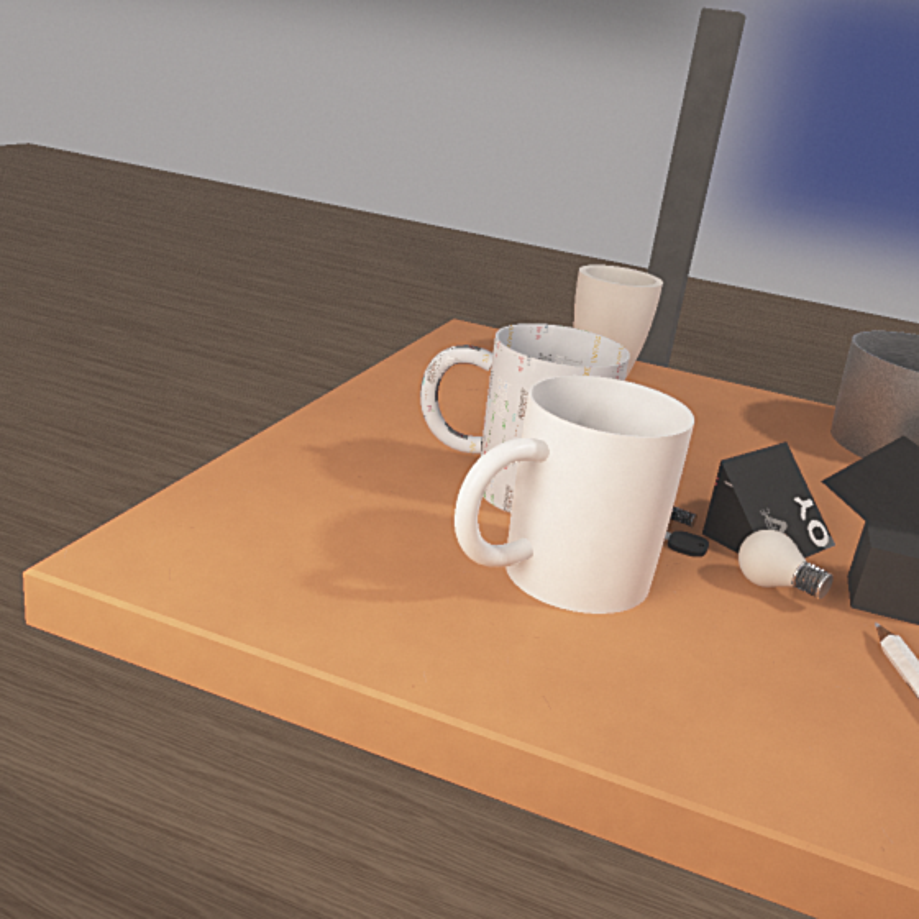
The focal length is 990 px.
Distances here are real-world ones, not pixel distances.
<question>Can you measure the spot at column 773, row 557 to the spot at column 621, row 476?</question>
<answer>about 10.8 cm</answer>
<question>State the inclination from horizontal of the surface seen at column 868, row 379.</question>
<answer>about 88°</answer>
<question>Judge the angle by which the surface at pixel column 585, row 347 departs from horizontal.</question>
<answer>about 89°</answer>
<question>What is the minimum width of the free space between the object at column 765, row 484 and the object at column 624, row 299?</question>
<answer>about 20.5 cm</answer>
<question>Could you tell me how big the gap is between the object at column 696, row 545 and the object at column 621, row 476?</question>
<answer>about 2.6 cm</answer>
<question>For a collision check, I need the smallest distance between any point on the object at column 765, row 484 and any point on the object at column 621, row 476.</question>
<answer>about 5.8 cm</answer>
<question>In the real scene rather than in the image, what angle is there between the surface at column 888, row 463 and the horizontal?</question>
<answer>about 36°</answer>
